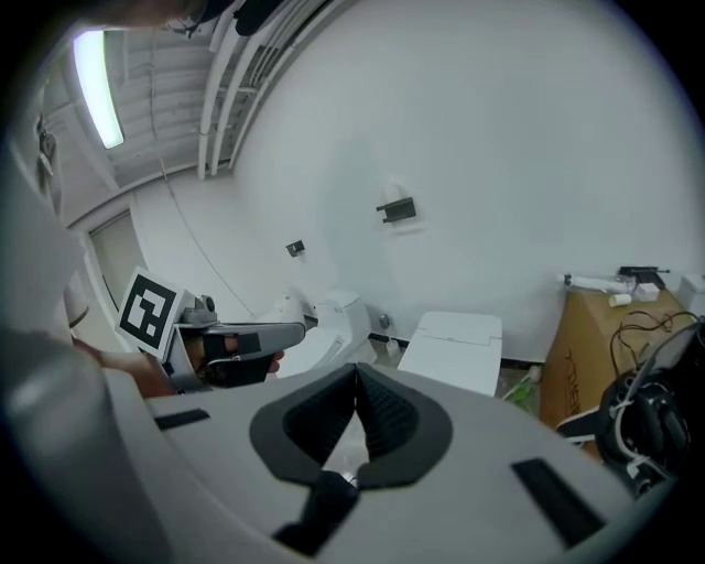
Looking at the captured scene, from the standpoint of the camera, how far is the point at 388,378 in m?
0.084

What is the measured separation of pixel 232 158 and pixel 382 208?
237.0 centimetres

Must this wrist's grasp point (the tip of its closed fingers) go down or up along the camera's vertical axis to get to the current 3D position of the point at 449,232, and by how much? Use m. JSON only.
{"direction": "up", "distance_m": 0.299}

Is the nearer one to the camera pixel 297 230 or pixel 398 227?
pixel 398 227

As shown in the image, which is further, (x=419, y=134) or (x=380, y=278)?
(x=380, y=278)

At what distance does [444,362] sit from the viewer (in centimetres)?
58.8

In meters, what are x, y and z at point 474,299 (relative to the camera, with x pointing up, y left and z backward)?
(-0.085, -0.641, -0.790)

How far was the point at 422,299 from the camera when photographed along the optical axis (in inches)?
39.75

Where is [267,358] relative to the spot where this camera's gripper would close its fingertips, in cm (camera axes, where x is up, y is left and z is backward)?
(-3.0, 9.1, -5.5)

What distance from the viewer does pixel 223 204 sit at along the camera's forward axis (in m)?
1.946

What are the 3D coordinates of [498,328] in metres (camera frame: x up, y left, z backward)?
(-0.202, -0.632, -0.592)

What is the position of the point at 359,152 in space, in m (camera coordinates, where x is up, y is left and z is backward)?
(0.740, -0.021, -0.798)

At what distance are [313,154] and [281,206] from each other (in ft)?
2.338

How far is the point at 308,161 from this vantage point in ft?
3.409

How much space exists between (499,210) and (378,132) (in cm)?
69.6

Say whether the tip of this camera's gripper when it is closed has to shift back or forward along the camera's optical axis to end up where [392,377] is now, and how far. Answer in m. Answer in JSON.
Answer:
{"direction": "back", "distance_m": 0.021}

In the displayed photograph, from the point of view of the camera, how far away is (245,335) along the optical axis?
134mm

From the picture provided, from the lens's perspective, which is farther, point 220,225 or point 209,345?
point 220,225

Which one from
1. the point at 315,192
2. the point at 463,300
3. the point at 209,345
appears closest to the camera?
the point at 209,345

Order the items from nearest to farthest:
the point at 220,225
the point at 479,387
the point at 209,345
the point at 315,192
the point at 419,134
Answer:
the point at 209,345 → the point at 479,387 → the point at 419,134 → the point at 315,192 → the point at 220,225

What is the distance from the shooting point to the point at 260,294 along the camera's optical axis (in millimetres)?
2381

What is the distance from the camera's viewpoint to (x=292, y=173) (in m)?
1.199

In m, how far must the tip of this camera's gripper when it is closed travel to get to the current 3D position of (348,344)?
1.038

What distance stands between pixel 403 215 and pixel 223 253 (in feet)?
8.141

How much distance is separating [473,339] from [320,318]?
42.06 inches

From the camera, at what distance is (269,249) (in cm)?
219.1

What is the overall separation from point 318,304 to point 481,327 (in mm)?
1069
